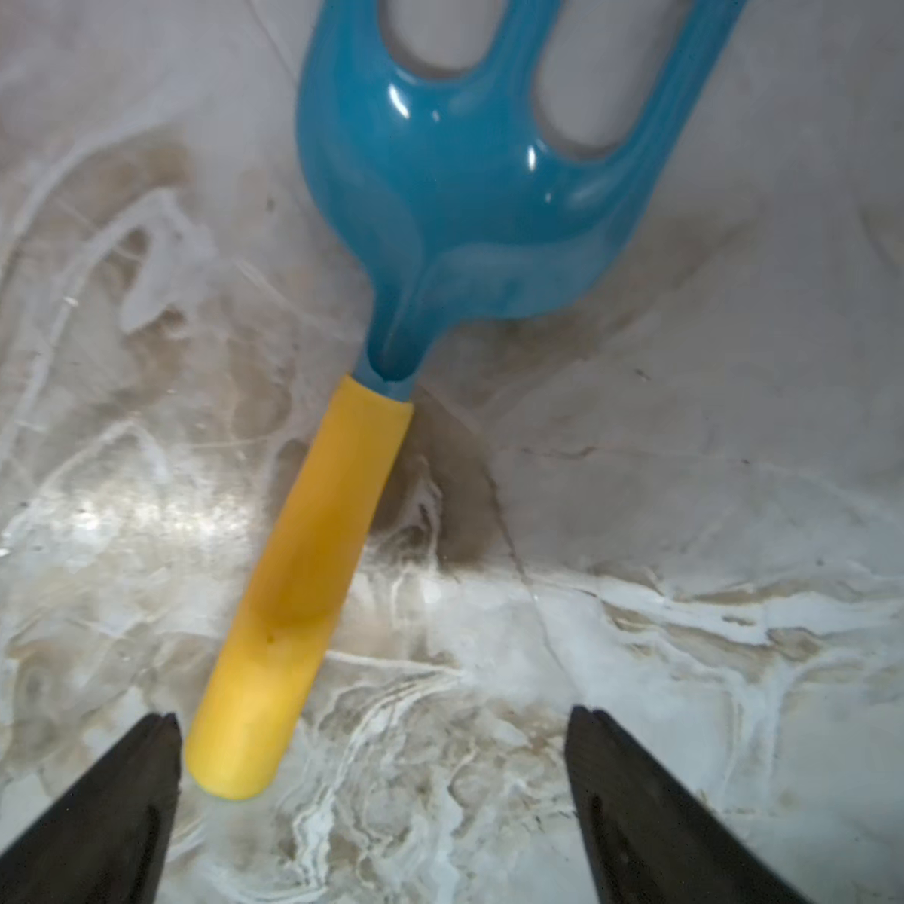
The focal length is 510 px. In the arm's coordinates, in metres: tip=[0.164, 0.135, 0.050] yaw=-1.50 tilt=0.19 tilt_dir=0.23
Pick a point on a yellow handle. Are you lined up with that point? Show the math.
Yellow handle: pixel (299, 597)
Where the gripper would land: (385, 606)
Error right in the picture ≈ -0.018 m
Error up in the picture ≈ 0.016 m
Picture right, in the arm's axes = (cos(yaw), sin(yaw)) = (cos(-1.50), sin(-1.50)) = (0.071, -0.997)
Picture up, in the arm's axes = (-sin(yaw), cos(yaw)) = (0.997, 0.071)
Move = error right × picture right + error up × picture up = -0.018 × (0.071, -0.997) + 0.016 × (0.997, 0.071) = (0.015, 0.019) m
New position = tip + move = (0.164, 0.135) + (0.015, 0.019) = (0.179, 0.154) m
Distance to move = √(0.015² + 0.019²) = 0.024 m
Lined up (within 0.02 m)? 0.024 ≥ 0.02, so no
